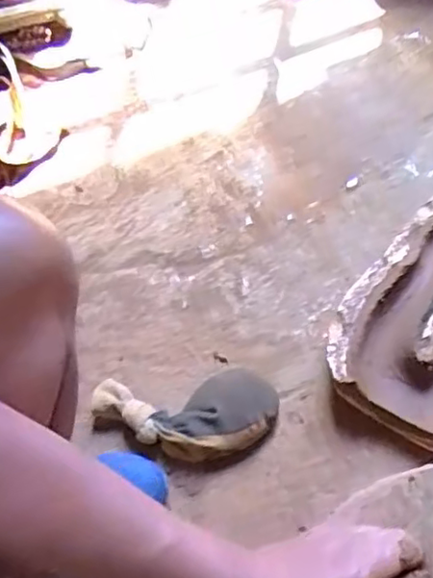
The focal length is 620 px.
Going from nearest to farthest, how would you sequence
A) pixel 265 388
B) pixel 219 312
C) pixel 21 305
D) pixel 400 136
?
1. pixel 21 305
2. pixel 265 388
3. pixel 219 312
4. pixel 400 136

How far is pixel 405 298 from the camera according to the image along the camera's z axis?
0.769m

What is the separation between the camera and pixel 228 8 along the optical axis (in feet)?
3.259

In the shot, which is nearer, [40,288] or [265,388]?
[40,288]

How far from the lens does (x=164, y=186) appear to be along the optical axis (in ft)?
2.932

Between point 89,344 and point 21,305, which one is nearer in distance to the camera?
point 21,305

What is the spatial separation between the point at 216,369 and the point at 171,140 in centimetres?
36.3

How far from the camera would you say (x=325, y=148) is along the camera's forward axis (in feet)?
2.952

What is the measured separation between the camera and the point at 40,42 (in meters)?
0.973

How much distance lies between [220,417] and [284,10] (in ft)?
2.224

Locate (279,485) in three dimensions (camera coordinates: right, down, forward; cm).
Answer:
(8.0, 24.2, 76.2)

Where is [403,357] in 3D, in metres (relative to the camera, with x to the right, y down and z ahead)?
(0.234, 0.085, 0.747)

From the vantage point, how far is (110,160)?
3.045 feet

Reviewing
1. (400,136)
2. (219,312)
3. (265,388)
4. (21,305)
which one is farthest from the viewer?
(400,136)

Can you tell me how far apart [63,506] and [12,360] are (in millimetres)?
98

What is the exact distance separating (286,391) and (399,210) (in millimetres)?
319

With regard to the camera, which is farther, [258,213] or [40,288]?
[258,213]

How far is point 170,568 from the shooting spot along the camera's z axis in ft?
1.258

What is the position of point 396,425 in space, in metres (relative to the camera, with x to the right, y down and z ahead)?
(0.218, 0.164, 0.726)

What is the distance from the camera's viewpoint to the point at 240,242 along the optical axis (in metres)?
0.863

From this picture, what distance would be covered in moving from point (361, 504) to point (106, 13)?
0.833 m

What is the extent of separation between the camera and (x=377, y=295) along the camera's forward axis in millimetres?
771

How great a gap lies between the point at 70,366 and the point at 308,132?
601 mm
